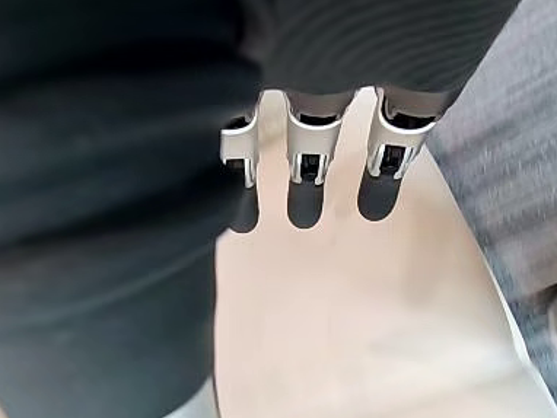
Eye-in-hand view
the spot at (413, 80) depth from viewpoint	9.3 cm
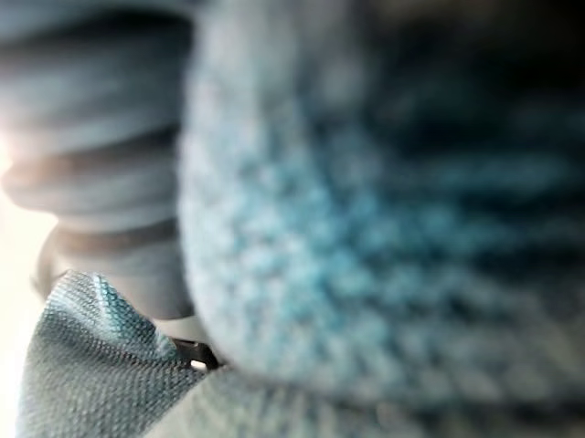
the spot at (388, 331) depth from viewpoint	6.7 cm
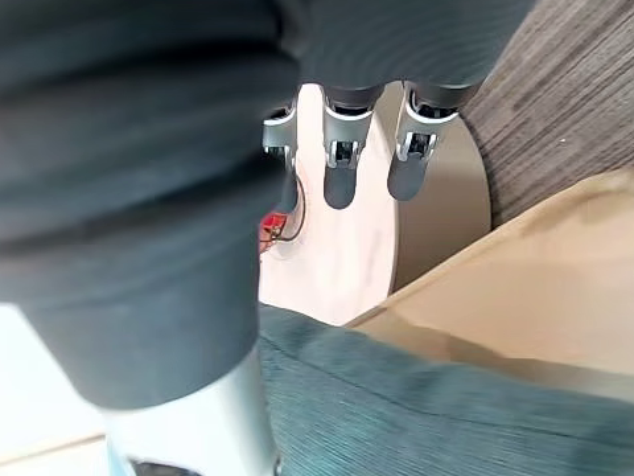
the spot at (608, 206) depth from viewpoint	21.4 cm
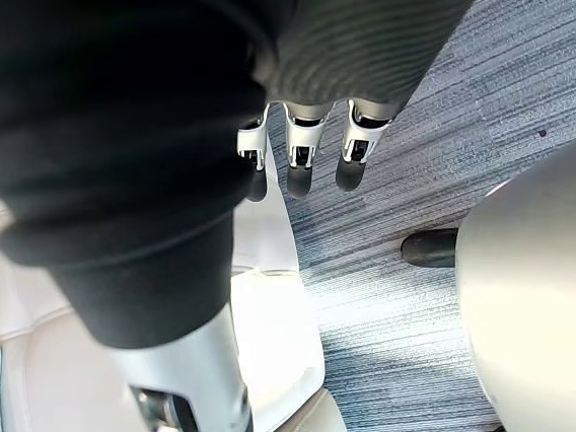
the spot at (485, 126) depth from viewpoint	51.0 cm
